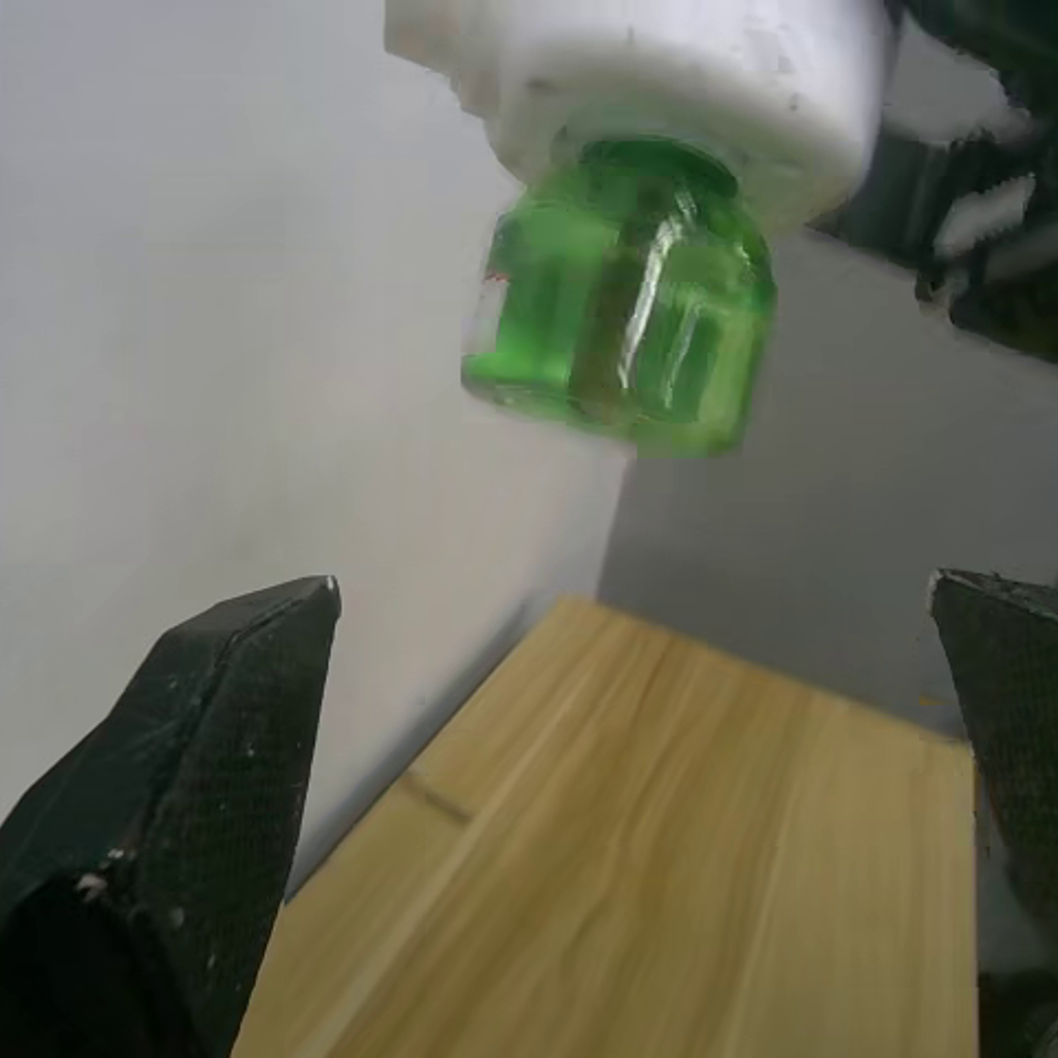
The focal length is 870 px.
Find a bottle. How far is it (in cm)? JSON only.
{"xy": [622, 296], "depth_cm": 9.8}
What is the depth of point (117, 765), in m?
0.06
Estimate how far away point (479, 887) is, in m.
0.43
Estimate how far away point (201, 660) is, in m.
0.07
